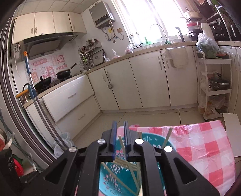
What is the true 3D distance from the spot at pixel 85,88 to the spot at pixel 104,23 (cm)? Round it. about 118 cm
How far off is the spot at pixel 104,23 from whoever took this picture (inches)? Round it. about 46 in
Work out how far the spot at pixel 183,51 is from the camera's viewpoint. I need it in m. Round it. about 0.58 m
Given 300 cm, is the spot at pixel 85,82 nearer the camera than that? yep
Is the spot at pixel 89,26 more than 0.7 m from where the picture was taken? yep
